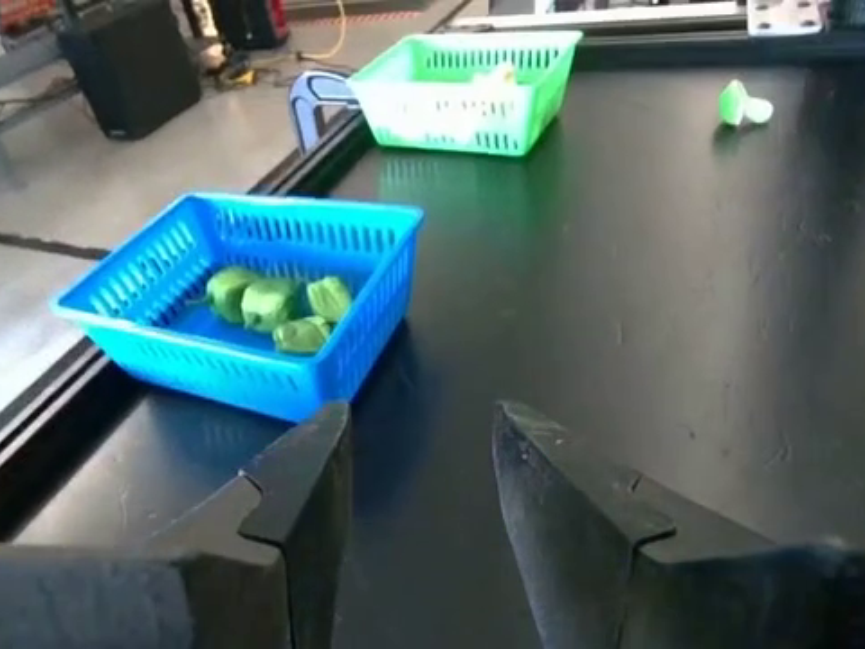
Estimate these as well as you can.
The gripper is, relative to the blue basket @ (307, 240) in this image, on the right.
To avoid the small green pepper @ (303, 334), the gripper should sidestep right.
